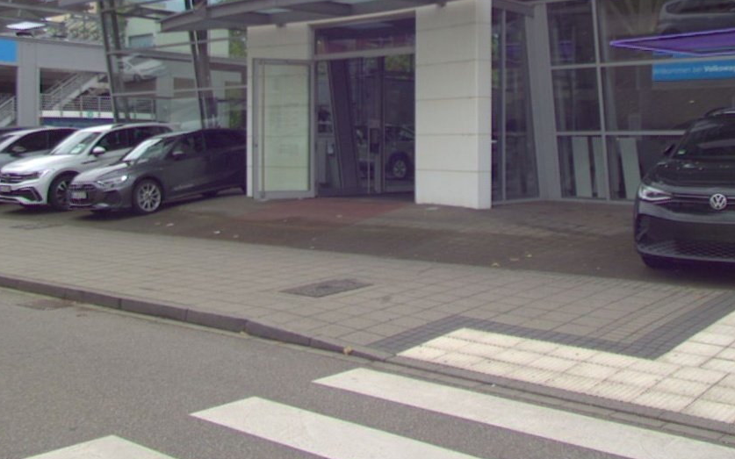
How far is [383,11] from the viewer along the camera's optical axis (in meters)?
14.1

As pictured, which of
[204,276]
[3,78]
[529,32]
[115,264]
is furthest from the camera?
[3,78]

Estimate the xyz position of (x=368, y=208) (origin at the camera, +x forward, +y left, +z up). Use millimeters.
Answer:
(14602, -20, 350)

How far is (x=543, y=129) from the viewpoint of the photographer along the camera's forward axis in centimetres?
1503

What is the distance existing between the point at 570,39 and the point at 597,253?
22.3 feet

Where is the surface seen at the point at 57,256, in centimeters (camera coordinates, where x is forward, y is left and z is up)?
(1202, 423, -36)

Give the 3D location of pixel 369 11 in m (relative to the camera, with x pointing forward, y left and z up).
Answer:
(14.37, -0.03, 3.53)

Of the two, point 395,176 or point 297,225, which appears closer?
point 297,225

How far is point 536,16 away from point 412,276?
22.5 feet

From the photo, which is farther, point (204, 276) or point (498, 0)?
point (498, 0)

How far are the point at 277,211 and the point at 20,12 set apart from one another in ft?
130

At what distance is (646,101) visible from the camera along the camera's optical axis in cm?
2392

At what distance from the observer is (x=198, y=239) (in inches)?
533

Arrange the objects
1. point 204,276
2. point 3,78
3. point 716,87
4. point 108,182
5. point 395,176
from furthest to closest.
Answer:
point 3,78 > point 716,87 > point 395,176 > point 108,182 > point 204,276

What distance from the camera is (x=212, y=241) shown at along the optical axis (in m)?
13.3

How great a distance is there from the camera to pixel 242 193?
699 inches

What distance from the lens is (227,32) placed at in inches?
637

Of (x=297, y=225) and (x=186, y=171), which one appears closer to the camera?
(x=297, y=225)

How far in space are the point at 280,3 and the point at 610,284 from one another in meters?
7.04

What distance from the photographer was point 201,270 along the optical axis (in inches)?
409

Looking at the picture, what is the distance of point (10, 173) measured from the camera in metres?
17.6

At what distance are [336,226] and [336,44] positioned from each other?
5842 mm

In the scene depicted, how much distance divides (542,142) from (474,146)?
2311 mm
